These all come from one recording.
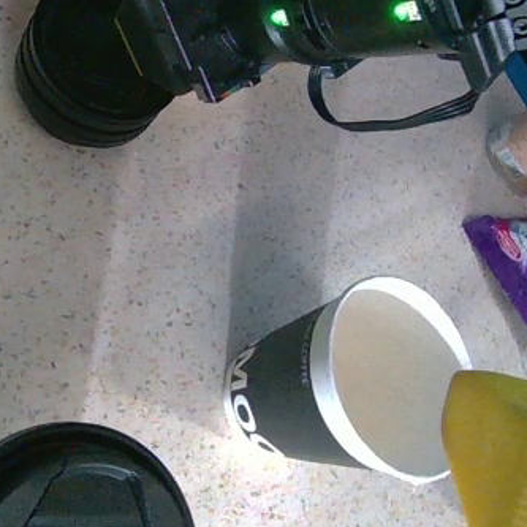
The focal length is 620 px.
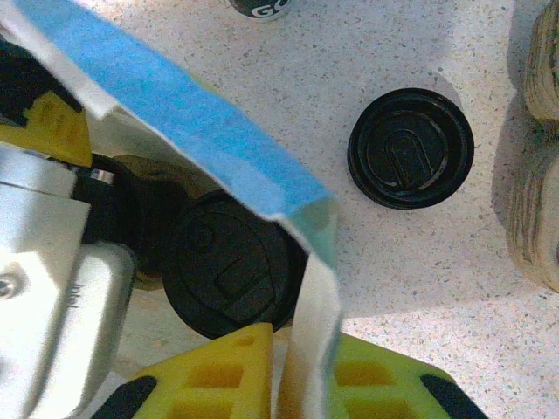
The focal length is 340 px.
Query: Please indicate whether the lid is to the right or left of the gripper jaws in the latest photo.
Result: right
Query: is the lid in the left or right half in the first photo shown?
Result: left
